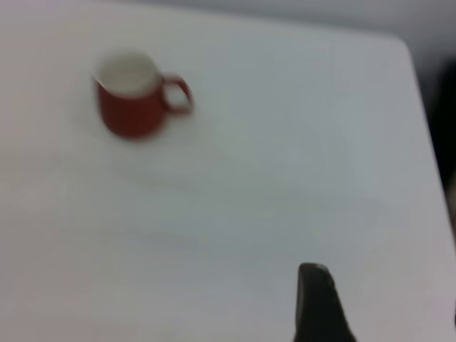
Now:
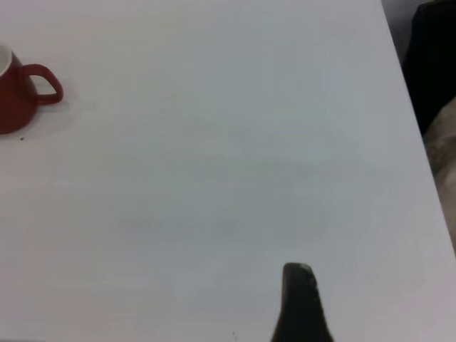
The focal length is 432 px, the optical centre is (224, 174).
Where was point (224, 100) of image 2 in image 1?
[255, 139]
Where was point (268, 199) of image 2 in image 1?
[289, 241]
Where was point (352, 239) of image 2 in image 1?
[371, 291]
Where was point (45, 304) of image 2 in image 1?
[64, 323]
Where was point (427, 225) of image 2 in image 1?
[448, 285]
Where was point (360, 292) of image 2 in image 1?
out of view
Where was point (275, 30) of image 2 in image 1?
[310, 76]
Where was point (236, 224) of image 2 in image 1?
[256, 264]
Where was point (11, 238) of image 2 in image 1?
[39, 254]
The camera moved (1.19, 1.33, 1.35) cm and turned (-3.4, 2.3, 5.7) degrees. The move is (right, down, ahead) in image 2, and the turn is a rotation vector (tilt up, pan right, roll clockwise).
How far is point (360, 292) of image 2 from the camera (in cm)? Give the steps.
Match in image 1: out of view, so can't triangulate
Estimated depth ≈ 46.4 cm
